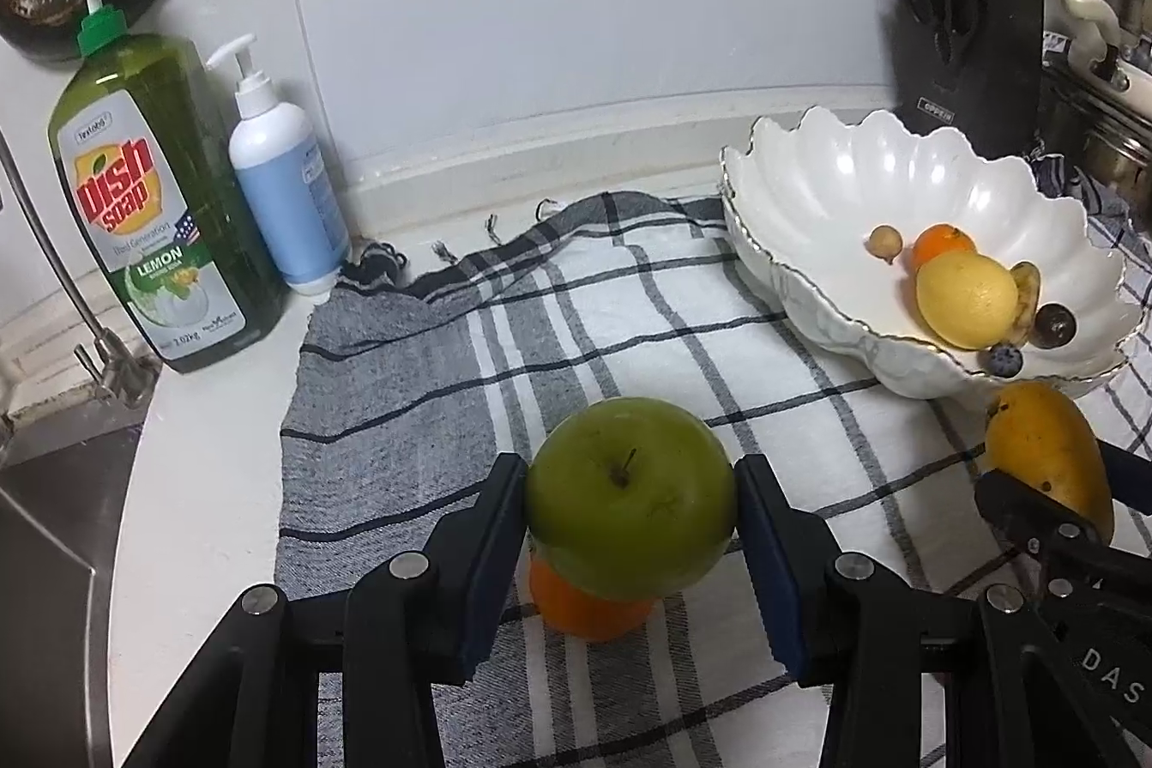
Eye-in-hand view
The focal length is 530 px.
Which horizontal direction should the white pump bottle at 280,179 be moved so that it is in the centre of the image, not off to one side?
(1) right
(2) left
(1) right
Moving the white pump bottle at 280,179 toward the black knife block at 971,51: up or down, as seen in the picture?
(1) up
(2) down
(1) up
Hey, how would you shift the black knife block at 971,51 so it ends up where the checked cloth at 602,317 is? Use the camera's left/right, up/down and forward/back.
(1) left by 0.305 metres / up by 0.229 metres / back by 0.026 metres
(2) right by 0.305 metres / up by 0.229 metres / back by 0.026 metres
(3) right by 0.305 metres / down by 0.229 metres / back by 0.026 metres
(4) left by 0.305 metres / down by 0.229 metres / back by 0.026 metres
(4) left by 0.305 metres / down by 0.229 metres / back by 0.026 metres
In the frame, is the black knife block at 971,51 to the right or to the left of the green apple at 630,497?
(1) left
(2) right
(2) right
